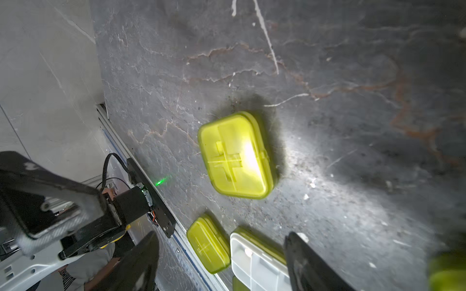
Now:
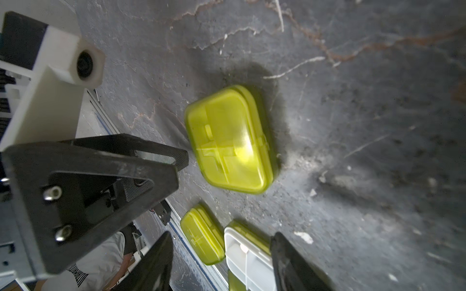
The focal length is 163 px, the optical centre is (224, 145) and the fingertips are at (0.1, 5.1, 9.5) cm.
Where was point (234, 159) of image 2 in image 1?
[241, 170]
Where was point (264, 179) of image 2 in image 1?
[266, 186]
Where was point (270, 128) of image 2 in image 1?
[270, 144]
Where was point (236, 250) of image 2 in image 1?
[241, 255]
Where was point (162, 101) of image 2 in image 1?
[175, 120]
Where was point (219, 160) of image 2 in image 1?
[227, 171]
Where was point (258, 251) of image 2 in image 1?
[262, 253]
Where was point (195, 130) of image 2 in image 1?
[207, 146]
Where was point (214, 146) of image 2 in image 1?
[223, 159]
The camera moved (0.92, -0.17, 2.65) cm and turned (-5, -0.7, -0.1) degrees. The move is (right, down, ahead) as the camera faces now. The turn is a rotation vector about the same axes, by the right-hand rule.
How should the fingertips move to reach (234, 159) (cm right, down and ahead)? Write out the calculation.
Match in image 1: (241, 170)
Lens distortion: small
With the camera's turn undone = (241, 170) rotated by (5, 0.7, 0.1) degrees = (243, 156)
Disparity in x = 243 - 234 = 9 px, too small to triangulate
Depth by eye ≈ 11.7 cm
Right of the camera = (x - centre x) × depth / focal length = (234 - 224) × 11.7 / 163 = 0.7 cm
Down from the camera = (y - centre y) × depth / focal length = (159 - 145) × 11.7 / 163 = 1.0 cm
Offset = (right, down, depth) - fingertips = (0.7, 1.0, 11.7) - (0.1, 5.1, 9.5) = (0.6, -4.1, 2.2) cm
Between the fingers? no
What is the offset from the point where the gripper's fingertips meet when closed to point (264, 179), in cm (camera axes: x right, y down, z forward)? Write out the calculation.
Match in image 1: (266, 186)
Lens distortion: small
With the camera's turn undone = (266, 186) rotated by (5, 0.7, 0.1) degrees = (267, 171)
Disparity in y = 171 - 179 = -8 px, too small to triangulate
Depth by eye ≈ 10.7 cm
Right of the camera ≈ 2.6 cm
Down from the camera ≈ 2.0 cm
Offset = (right, down, depth) - fingertips = (2.6, 2.0, 10.7) - (0.1, 5.1, 9.5) = (2.5, -3.1, 1.2) cm
Between the fingers? no
